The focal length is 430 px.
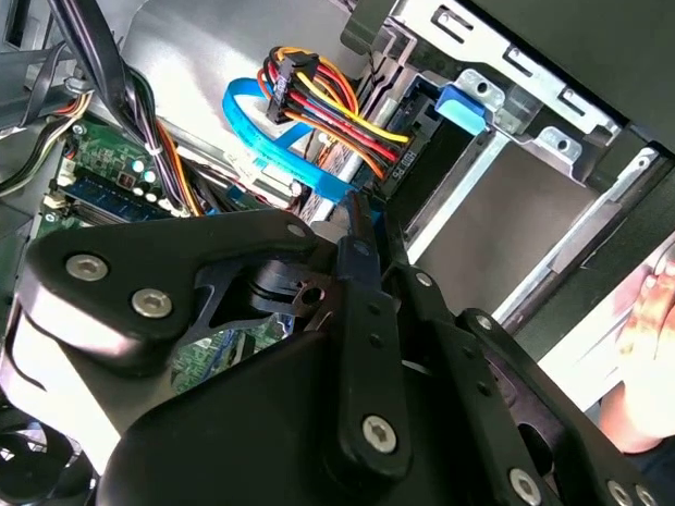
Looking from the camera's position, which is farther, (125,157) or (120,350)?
(125,157)

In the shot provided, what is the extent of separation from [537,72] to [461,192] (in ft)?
0.153

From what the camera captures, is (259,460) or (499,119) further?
(499,119)

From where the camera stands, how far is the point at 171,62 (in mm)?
278

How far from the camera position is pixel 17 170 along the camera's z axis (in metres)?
0.294

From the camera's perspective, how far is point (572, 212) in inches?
7.15

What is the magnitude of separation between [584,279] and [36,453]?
0.371 m

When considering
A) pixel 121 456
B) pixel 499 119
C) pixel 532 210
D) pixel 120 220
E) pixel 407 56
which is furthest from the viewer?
pixel 120 220

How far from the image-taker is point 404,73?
0.530 ft

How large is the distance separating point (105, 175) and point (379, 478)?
0.982 feet

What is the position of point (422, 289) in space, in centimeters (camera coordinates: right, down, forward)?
(2.4, 1.0, 12.1)

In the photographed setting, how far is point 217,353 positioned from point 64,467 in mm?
133

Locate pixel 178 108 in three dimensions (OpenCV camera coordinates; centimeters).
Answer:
(-10.9, -9.9, 29.1)

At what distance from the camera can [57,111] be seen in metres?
0.251

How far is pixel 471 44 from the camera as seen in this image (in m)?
0.123

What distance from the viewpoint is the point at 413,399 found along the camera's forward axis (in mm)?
87

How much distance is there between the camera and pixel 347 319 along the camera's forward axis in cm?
8.8

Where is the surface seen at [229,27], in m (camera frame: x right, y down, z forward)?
(-0.068, -0.142, 0.269)

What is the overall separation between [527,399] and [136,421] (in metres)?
0.087

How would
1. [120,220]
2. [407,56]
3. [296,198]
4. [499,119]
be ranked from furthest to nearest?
[120,220] > [296,198] > [407,56] > [499,119]

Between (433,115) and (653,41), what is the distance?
0.063m

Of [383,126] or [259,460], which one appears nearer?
[259,460]

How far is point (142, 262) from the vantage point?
0.079 metres
